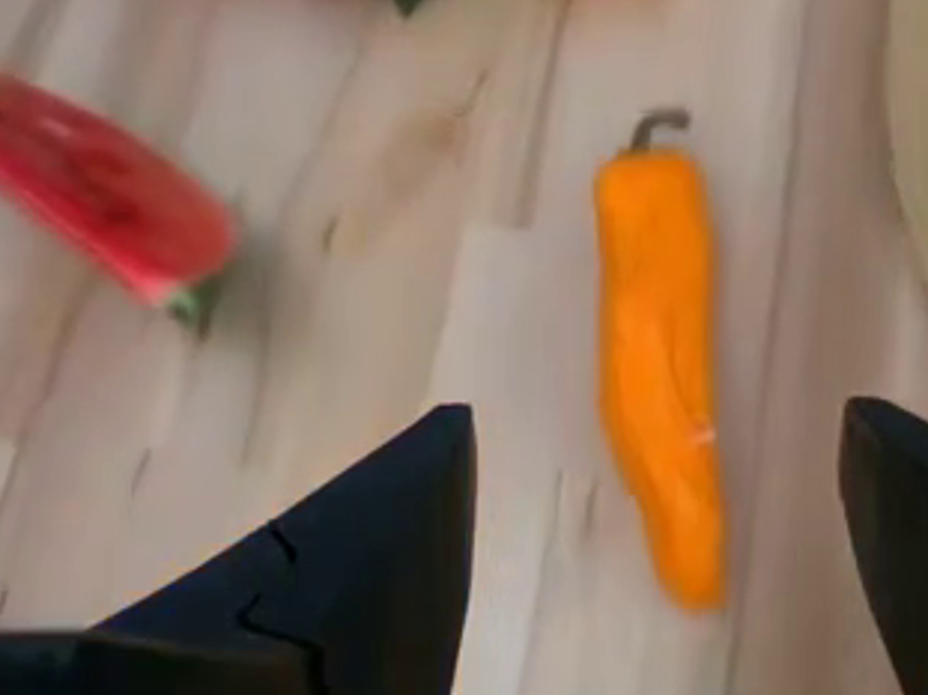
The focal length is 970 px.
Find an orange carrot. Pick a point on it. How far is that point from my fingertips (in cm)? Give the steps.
Where the fingertips would meet: pixel (656, 447), depth ≈ 11.0 cm
Orange carrot: pixel (663, 362), depth ≈ 25.6 cm
Forward = object depth − fingertip depth = 25.6 − 11.0 = 14.6 cm
Right of the fingertips ≈ 1.5 cm
Down from the fingertips ≈ 0.3 cm
Distance = √(forward² + right² + down²) = √(14.6² + 1.5² + 0.3²) = 14.7 cm
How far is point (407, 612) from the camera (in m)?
0.077
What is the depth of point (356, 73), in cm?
33.4
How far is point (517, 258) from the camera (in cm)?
30.1
